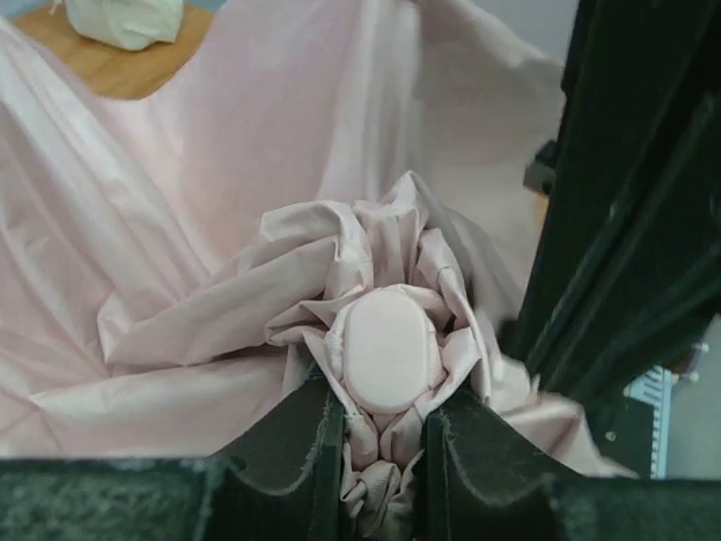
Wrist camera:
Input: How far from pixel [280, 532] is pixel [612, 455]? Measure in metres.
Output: 0.497 metres
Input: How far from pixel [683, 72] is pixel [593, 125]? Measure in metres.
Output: 0.019 metres
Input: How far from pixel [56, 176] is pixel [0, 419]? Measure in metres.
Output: 0.078 metres
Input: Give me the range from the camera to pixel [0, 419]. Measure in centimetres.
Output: 18.5 centimetres
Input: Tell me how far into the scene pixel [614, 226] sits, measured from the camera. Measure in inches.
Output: 4.6 inches
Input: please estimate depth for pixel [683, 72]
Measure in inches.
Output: 4.1 inches
